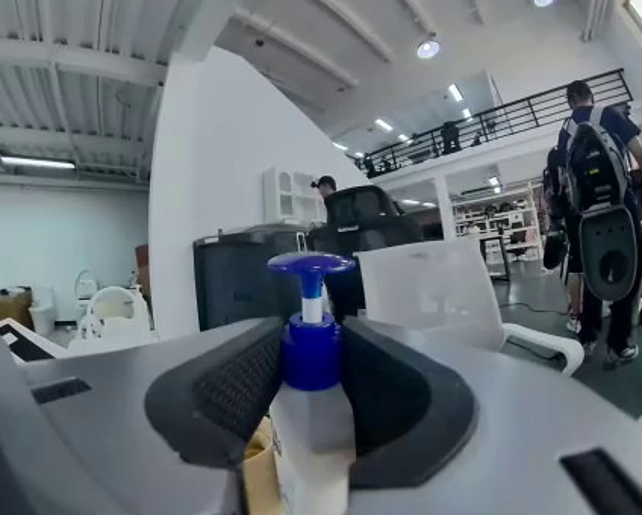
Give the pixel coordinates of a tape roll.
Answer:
[259,486]

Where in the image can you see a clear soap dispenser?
(312, 424)

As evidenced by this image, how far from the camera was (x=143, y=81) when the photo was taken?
1231 mm

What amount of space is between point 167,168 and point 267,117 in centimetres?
203.3

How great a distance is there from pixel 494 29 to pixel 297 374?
23.633 ft

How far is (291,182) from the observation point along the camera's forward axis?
8.750ft

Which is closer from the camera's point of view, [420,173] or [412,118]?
[420,173]

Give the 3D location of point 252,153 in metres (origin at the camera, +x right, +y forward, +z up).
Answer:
(-0.834, 2.490, 1.224)

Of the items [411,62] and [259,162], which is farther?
[411,62]

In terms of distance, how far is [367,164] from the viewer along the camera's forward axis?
639.7cm

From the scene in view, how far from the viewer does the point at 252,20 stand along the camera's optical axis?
9.954ft

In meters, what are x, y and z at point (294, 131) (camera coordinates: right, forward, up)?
(-0.382, 2.977, 1.819)

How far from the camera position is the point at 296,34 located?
12.267 ft

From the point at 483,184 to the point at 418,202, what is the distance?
1.788 metres

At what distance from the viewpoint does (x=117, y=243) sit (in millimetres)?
3123

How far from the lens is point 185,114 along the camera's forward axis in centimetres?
116.4

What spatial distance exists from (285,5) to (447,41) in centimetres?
405.8

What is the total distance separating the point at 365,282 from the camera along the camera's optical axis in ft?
2.499

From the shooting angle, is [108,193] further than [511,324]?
Yes
